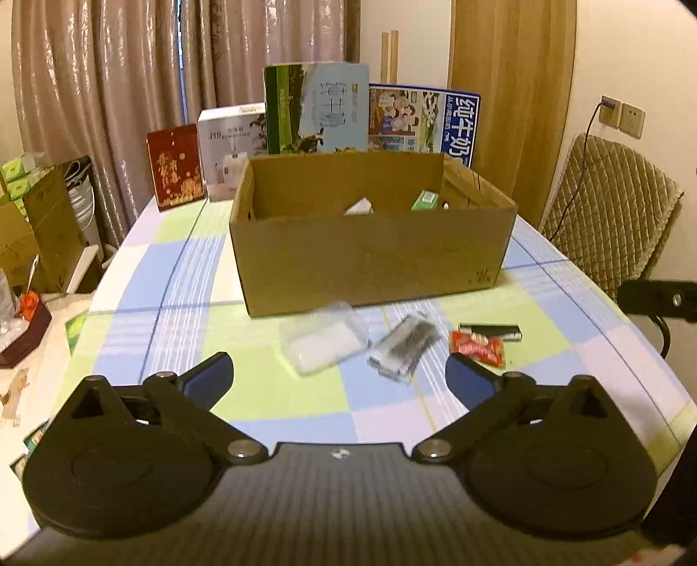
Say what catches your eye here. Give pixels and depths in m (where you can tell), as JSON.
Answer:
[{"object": "clear packet", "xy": [323, 344]}, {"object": "black strip", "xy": [490, 332], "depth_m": 0.352}, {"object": "worktop", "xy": [209, 270], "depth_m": 0.460}, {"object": "grey packet", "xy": [403, 348], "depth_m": 0.320}, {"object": "open cardboard box", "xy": [370, 257], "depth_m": 0.355}]

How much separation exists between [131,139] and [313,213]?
132.3 centimetres

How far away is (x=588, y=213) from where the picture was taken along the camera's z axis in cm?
77.2

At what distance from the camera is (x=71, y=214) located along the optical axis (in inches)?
39.84

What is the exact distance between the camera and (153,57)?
1.041 m

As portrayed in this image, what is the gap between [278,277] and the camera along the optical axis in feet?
1.151

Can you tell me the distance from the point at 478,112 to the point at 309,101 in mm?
404

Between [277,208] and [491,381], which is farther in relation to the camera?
[277,208]

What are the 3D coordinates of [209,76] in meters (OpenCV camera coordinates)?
(-0.590, -0.900, 1.184)

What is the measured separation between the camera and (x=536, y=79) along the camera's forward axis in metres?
0.720

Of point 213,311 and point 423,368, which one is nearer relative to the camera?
point 423,368

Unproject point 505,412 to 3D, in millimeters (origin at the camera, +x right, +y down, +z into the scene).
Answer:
(43, 36, 70)

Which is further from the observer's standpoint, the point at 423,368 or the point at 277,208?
the point at 277,208

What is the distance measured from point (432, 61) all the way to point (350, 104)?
1.267ft

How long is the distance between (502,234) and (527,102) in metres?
0.721

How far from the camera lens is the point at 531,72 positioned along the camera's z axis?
0.705 m

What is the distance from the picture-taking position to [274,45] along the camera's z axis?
3.813 feet

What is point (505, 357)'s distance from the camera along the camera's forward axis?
0.331 metres
